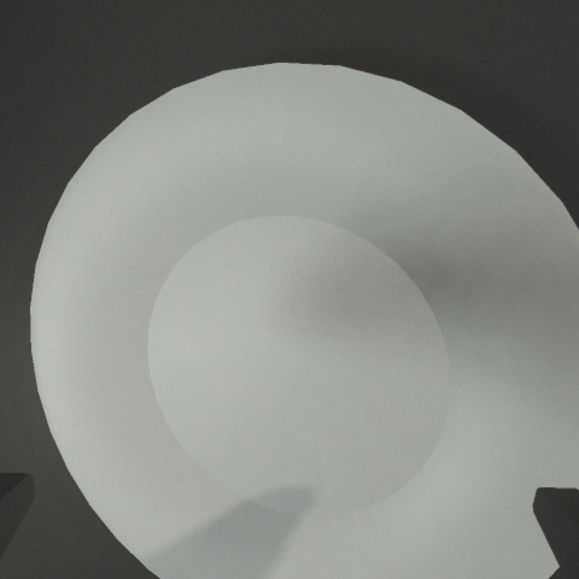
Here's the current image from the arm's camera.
The in-plane displacement between the gripper axis and the plate at (322,335) amounts to 1.0 cm right and 1.2 cm up.
To center on the spot at (370,474), the arm must translate right.
The gap from the gripper tips to the spot at (261,256) is around 6.9 cm.
The plate at (322,335) lies ahead of the gripper tips, along the gripper axis, by 5.0 cm.
